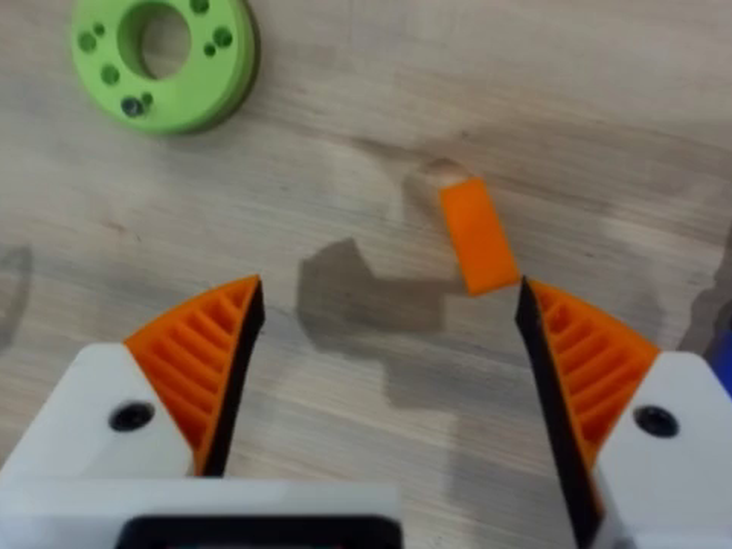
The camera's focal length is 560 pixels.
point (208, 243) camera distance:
30.9 centimetres.
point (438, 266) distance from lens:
29.8 centimetres.
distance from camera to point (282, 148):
29.5 centimetres.
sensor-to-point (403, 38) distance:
27.8 centimetres.
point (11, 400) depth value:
34.2 centimetres.
